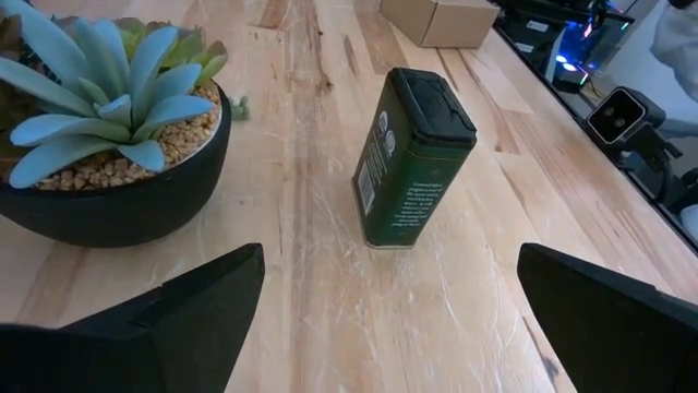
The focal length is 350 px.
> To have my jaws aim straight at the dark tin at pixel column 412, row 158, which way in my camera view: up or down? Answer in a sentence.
Shift up.
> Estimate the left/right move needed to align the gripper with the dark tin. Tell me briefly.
Close to 1.7 centimeters right.
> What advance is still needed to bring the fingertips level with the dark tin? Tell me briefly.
6.3 centimeters along the approach axis.
